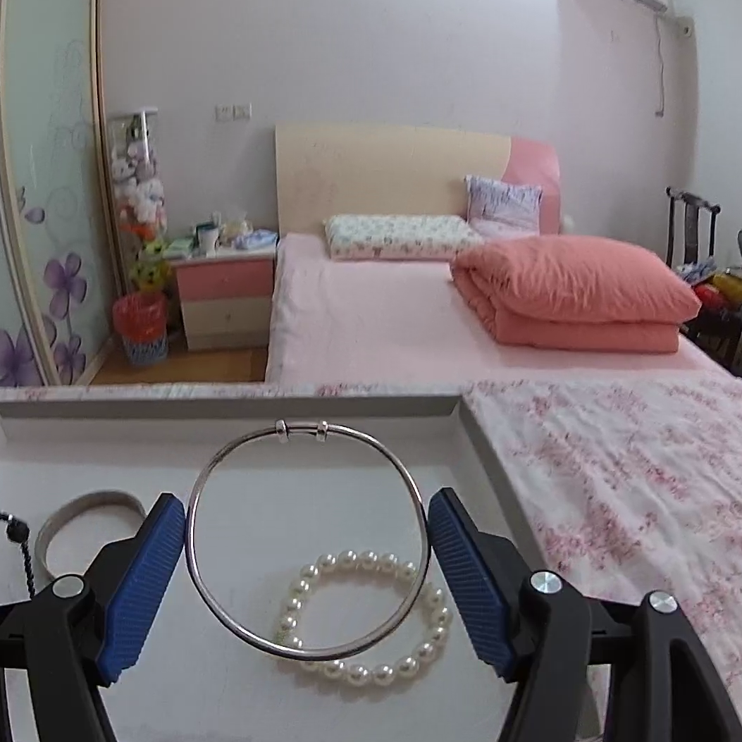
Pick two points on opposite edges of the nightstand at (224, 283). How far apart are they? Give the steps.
True size: about 45.6 cm
Edge pixels: (222, 248), (229, 348)
Size in pixels = sqrt((229 - 222)^2 + (348 - 248)^2) = 100 px
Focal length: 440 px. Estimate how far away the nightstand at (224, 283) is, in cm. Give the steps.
Depth = focal length * true size / size in pixels = 440 * 45.6 / 100 = 200.6 cm
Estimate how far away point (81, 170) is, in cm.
161.7
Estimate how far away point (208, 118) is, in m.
1.761
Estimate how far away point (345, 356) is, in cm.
101.5
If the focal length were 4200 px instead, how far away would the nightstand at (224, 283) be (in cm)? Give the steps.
Depth = focal length * true size / size in pixels = 4200 * 45.6 / 100 = 1915.2 cm
